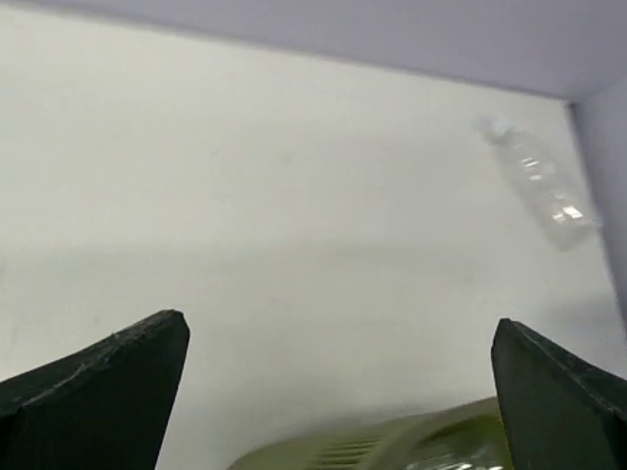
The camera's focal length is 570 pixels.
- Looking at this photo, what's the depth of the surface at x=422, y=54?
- It's roughly 74.6 centimeters from the lens.
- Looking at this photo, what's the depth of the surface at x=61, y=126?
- It's roughly 56.0 centimeters from the lens.
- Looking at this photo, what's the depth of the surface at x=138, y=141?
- It's roughly 58.8 centimeters from the lens.
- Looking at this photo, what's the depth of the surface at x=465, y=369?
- It's roughly 67.0 centimeters from the lens.
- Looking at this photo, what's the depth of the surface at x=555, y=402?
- It's roughly 9.9 centimeters from the lens.
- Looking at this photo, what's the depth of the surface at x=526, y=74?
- It's roughly 82.7 centimeters from the lens.
